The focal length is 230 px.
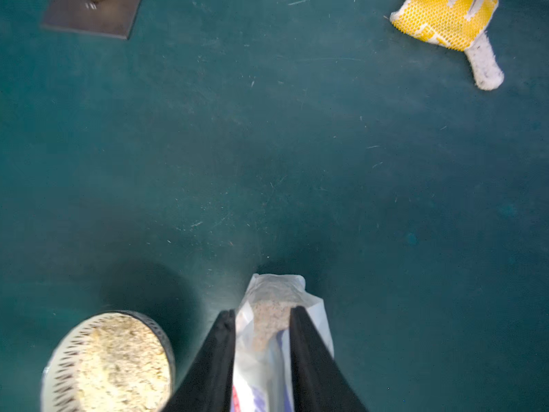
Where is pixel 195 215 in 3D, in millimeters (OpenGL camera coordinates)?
(-100, -11, -281)

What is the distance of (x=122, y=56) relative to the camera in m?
0.315

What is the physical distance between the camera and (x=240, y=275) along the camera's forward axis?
0.894 ft

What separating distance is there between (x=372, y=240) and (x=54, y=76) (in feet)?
1.610

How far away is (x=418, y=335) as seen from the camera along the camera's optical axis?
27.2 centimetres

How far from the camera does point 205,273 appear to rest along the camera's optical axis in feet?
0.888

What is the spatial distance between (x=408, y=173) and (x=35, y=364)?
48.7 cm

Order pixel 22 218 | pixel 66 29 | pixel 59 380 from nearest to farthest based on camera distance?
pixel 59 380 → pixel 22 218 → pixel 66 29

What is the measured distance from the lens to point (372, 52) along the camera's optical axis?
0.331 meters

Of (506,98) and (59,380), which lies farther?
(506,98)

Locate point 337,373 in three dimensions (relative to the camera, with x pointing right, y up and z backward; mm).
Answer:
(16, -40, -63)

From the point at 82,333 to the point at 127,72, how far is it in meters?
0.314

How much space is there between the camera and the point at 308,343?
0.240ft

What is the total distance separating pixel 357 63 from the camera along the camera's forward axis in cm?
32.7

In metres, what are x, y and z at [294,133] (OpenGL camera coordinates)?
(0.025, 0.090, -0.306)

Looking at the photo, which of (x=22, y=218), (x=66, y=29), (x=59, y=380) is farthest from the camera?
(x=66, y=29)

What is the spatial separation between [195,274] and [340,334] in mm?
176

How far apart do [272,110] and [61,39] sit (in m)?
0.343

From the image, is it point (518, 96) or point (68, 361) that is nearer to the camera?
point (68, 361)

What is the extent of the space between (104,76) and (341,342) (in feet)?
1.482

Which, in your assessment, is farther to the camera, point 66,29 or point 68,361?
point 66,29

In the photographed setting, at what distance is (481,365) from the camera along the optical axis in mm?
271

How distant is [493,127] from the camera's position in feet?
1.044
